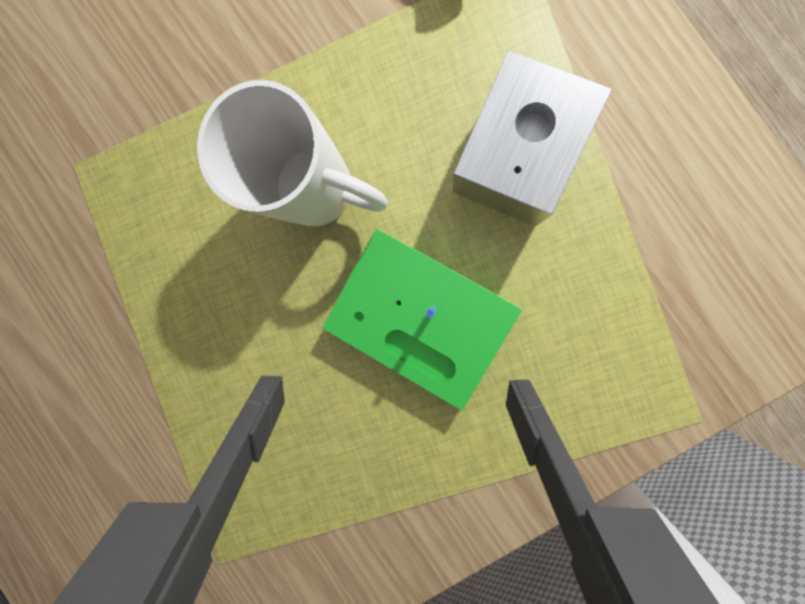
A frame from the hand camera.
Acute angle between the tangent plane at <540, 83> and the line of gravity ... 90 deg
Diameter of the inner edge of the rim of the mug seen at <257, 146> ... 70 mm
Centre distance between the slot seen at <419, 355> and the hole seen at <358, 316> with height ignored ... 57 mm
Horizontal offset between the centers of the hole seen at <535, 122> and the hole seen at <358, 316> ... 182 mm
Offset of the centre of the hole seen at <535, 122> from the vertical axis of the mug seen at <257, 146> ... 171 mm
